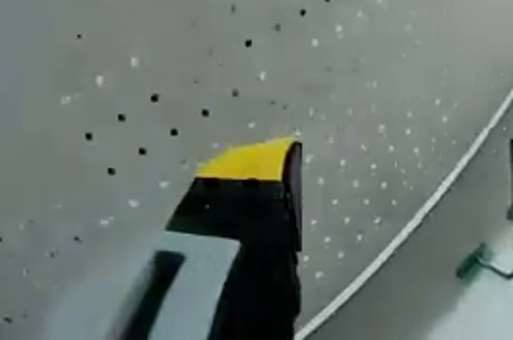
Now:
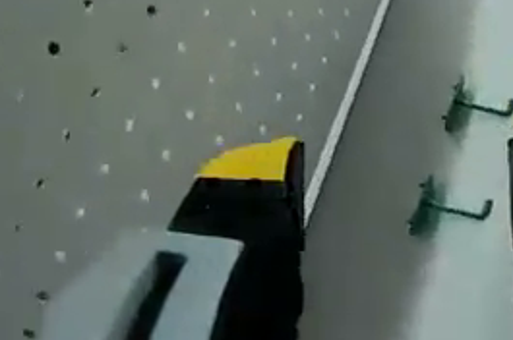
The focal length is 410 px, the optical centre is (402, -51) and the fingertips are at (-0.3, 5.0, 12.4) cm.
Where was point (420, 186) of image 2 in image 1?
[473, 248]
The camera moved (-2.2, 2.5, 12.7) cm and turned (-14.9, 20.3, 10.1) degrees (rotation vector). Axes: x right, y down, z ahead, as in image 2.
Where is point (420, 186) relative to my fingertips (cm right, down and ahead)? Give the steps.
Match in image 1: (473, 248)
Lens distortion: too large to triangulate
Estimated depth ≈ 22.2 cm
Right of the camera ≈ 1.1 cm
Down from the camera ≈ 14.7 cm
From the fingertips = (right, down, depth) - fingertips = (1.1, 14.7, 22.2) - (-0.3, 5.0, 12.4) = (1.4, 9.7, 9.8) cm
Is that point where the fingertips would close? no
